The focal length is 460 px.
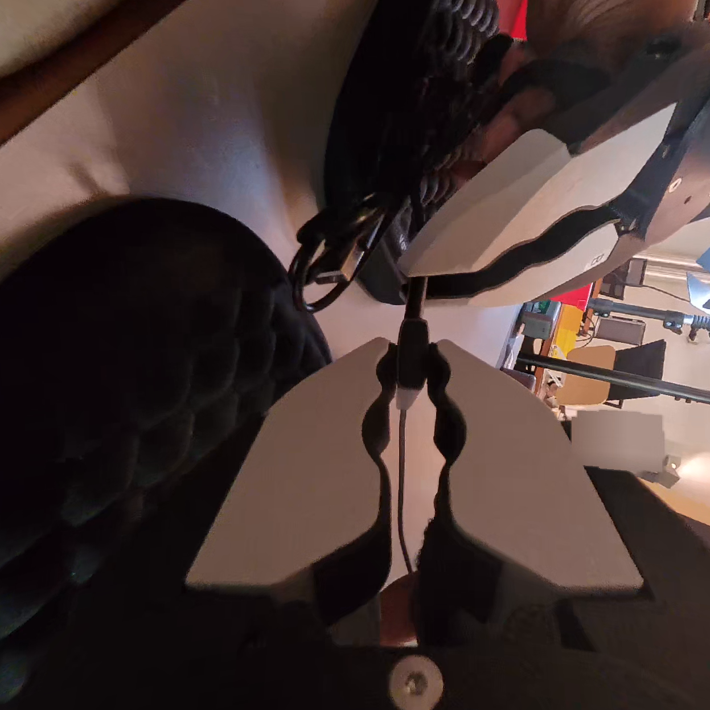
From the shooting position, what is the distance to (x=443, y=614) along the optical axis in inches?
6.27

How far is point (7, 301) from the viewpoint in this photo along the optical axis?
0.318ft

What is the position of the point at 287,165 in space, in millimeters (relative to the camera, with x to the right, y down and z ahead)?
(-21, -65, 164)

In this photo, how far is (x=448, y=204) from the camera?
13.2cm

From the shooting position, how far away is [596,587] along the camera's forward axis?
0.193 feet

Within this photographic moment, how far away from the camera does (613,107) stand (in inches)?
4.64

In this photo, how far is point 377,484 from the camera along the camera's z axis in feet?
0.258

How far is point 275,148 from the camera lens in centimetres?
15.7

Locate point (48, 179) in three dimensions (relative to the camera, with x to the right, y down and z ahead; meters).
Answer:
(-0.060, -0.035, 0.104)

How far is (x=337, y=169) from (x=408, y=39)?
59 mm

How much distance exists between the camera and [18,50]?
3.87 inches

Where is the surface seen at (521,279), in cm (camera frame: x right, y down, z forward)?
(5.9, -2.6, 15.2)

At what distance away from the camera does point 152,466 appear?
0.390 feet
